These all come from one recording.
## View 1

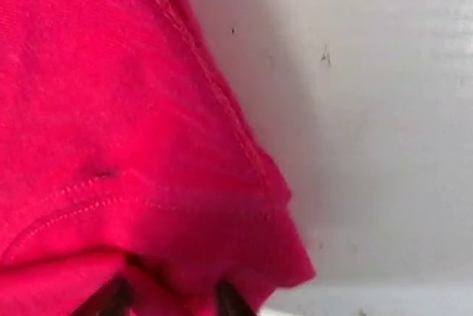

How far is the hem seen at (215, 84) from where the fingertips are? The hem seen at (215, 84) is located 6.3 cm from the end effector's fingertips.
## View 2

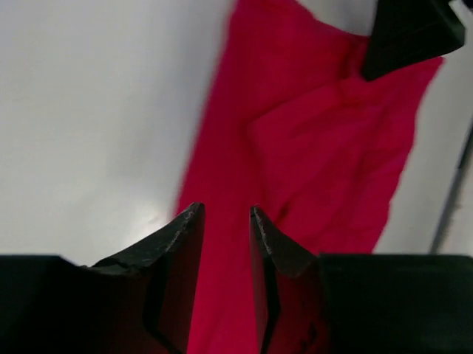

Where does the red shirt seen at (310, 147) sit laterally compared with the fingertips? In the left-right direction, the red shirt seen at (310, 147) is displaced from the claw by 8.2 cm right.
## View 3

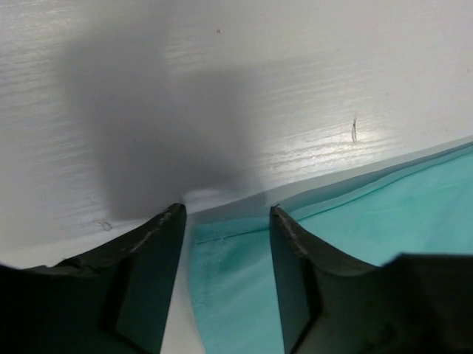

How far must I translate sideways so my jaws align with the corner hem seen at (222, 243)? Lining my fingers up with the corner hem seen at (222, 243) takes a sideways move of 0.2 cm left.
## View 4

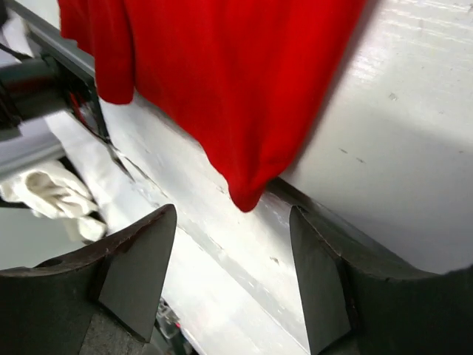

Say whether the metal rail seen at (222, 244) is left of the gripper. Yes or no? Yes.
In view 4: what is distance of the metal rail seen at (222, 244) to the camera The metal rail seen at (222, 244) lies at roughly 23.5 cm from the camera.
